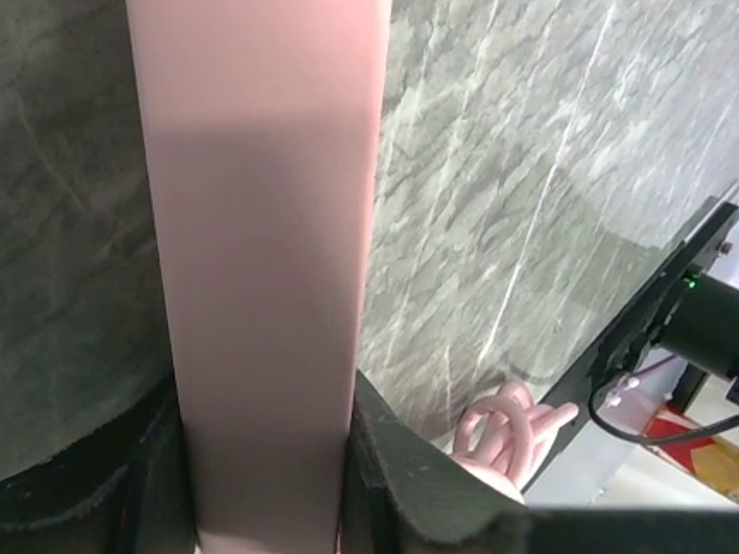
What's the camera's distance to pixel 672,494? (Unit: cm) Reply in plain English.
The distance from the camera to pixel 672,494 is 95.2 cm.
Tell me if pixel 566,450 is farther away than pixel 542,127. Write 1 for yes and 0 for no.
1
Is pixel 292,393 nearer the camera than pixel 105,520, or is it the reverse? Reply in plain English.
Comparing pixel 292,393 with pixel 105,520, the nearer to the camera is pixel 105,520.
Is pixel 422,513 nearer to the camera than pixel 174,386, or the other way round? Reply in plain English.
Checking pixel 174,386 against pixel 422,513, the one with less depth is pixel 422,513.
